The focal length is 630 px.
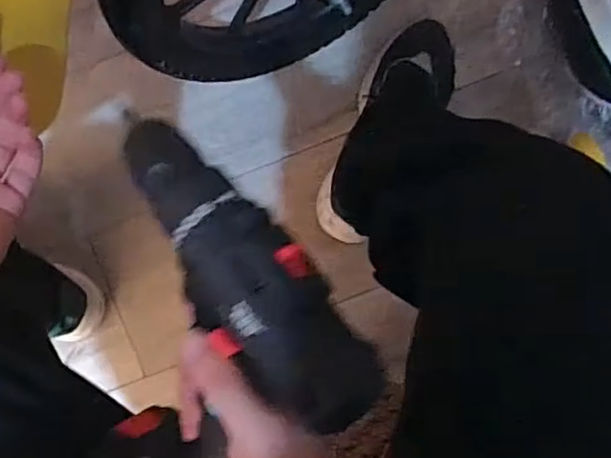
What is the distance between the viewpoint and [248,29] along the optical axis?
2.339 feet

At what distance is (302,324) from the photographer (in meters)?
0.286

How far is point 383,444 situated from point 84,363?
455mm

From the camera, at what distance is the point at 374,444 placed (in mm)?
517

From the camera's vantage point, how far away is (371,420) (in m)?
0.521

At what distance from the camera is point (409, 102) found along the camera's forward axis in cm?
68.1

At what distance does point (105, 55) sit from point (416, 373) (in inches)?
21.08

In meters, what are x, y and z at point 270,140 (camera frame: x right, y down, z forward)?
(-0.048, -0.111, 0.809)

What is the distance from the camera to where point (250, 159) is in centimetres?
81.4

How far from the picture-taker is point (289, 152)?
0.807 m

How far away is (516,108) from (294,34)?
28.7 centimetres

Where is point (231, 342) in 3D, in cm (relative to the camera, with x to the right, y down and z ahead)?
(-3.6, 5.5, 29.7)

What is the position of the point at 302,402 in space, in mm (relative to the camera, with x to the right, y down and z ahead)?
(-3, 79, 282)

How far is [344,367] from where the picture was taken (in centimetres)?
28.6

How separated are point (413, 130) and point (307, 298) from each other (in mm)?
389

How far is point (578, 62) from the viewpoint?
0.751 m

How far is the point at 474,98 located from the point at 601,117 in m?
0.149

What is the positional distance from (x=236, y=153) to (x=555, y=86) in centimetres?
39.8

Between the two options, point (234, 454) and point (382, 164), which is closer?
point (234, 454)
